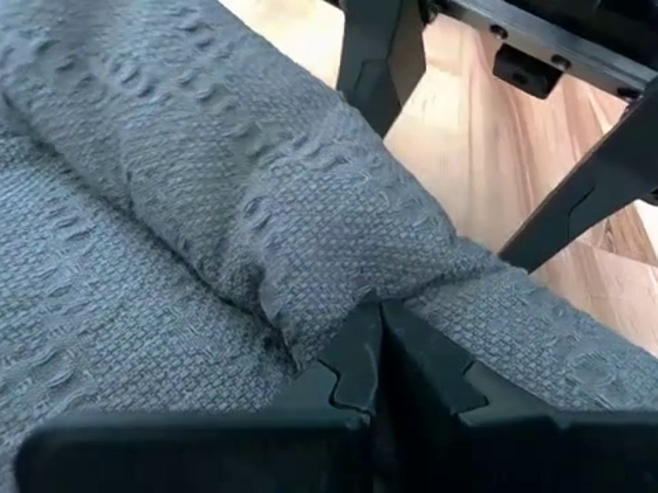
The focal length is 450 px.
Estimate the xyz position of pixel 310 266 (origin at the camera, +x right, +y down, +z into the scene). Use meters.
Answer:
(-0.004, 0.004, 0.100)

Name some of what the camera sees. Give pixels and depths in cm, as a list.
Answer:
- towel (311, 322): 9.7 cm

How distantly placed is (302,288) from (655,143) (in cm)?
9.0

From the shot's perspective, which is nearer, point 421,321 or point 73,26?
point 421,321

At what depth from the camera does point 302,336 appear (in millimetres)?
97

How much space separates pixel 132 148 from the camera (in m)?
0.118

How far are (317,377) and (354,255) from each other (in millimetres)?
38

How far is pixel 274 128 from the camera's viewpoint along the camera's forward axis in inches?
4.46

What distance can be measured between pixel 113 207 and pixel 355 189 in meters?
0.073

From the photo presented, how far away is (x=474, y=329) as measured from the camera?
9.4 cm

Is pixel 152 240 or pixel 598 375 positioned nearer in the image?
pixel 598 375

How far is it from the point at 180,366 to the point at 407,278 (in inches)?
2.27

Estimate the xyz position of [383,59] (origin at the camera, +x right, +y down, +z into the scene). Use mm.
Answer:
(14, -48, 115)

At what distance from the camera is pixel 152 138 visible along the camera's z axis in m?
0.116

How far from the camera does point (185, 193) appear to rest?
0.112 m

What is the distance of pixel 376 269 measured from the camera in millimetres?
100

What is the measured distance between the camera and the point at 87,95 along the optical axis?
12.5 cm
